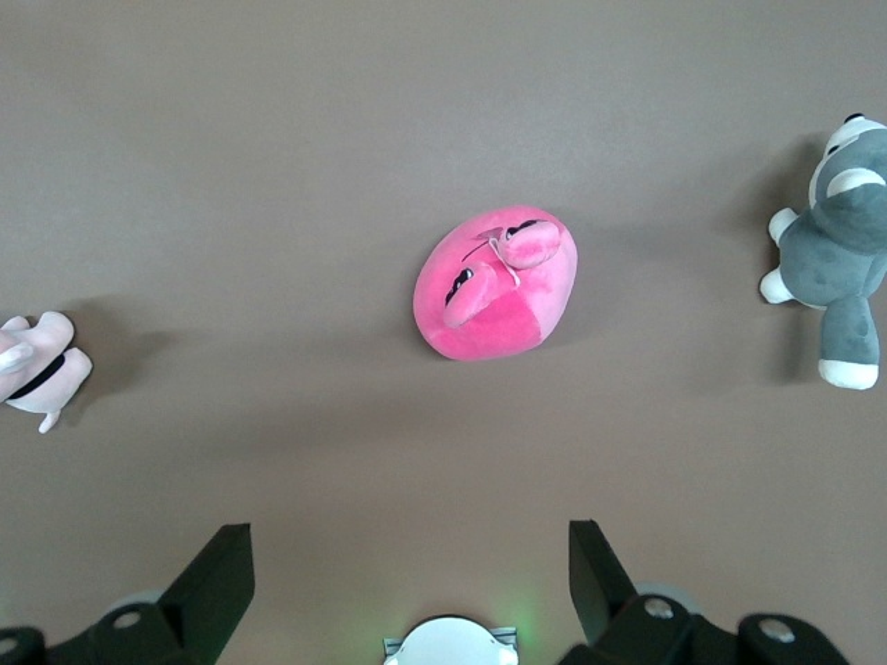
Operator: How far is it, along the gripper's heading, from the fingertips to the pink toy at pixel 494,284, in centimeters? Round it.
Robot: Around 33 cm to go.
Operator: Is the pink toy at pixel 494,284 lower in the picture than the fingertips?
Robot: No.
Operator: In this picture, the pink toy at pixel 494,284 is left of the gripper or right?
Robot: Pretty sure it's right.
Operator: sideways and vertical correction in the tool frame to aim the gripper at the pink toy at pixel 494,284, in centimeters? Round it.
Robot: It's 6 cm right and 7 cm up.
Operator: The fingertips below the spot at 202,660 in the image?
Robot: No.
